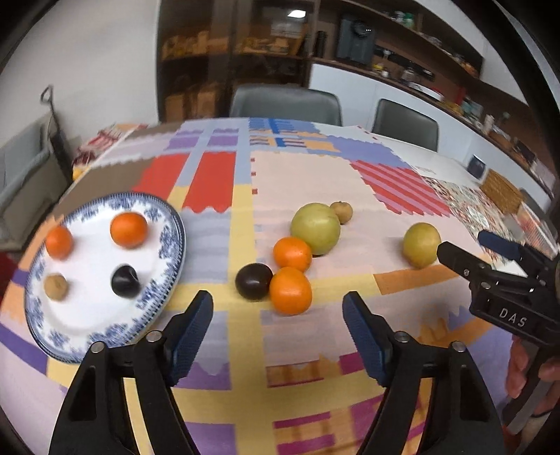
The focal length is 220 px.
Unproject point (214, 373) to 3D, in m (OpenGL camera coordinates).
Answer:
(-0.043, -0.092, -0.122)

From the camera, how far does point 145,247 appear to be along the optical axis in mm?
183

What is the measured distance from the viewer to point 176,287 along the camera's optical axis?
0.165 metres

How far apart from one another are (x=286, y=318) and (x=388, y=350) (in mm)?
104

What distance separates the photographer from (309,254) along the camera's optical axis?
0.583 feet

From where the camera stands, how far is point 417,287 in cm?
19.1

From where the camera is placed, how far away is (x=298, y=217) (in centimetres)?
19.4

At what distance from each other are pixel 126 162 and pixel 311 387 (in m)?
0.447

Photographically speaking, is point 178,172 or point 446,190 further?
point 446,190

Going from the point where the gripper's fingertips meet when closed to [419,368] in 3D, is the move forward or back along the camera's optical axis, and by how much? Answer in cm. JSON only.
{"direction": "back", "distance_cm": 8.0}

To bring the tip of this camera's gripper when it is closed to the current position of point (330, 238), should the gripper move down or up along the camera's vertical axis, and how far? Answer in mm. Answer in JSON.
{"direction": "up", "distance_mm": 34}

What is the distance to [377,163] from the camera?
0.415 metres

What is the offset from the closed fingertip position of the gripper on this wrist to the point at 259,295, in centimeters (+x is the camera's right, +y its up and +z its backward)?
(-1.3, -0.8, -2.6)

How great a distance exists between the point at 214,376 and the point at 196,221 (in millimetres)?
161

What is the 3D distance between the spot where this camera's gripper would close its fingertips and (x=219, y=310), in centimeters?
5.6

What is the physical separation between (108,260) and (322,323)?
0.210m

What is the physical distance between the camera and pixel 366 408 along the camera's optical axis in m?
0.108

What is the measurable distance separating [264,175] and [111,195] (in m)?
0.224

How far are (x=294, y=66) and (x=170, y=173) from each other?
1.141 metres

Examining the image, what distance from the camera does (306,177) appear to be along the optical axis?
31.9cm

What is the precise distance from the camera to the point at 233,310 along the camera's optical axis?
0.520ft

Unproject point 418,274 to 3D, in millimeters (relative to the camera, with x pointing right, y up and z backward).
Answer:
(159, -41, -203)

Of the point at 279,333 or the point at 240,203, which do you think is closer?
the point at 279,333

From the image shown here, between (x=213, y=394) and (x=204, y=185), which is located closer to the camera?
(x=213, y=394)

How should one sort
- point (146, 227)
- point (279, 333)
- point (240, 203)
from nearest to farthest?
point (279, 333) → point (146, 227) → point (240, 203)

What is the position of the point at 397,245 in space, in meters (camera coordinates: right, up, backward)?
(0.145, -0.009, -0.232)

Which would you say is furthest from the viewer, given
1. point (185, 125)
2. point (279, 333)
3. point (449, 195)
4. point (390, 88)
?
point (390, 88)
